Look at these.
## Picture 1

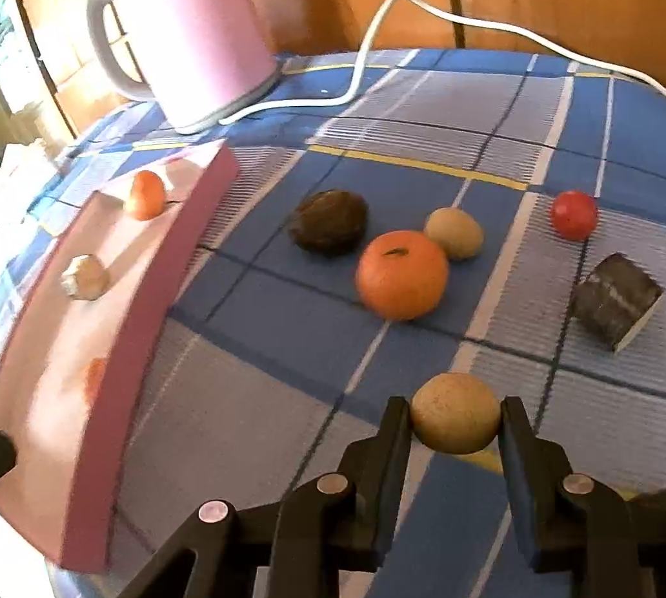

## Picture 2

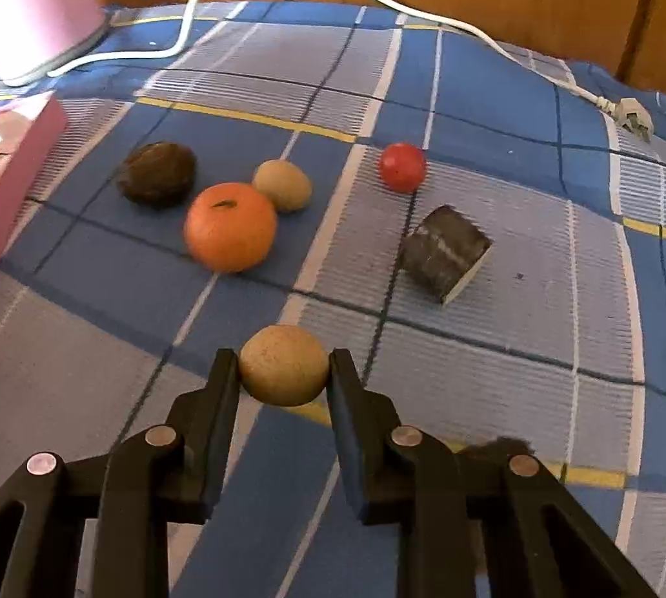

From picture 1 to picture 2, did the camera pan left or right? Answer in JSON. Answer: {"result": "right"}
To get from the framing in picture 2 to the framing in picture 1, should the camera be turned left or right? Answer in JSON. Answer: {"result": "left"}
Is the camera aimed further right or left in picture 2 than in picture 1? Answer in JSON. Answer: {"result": "right"}
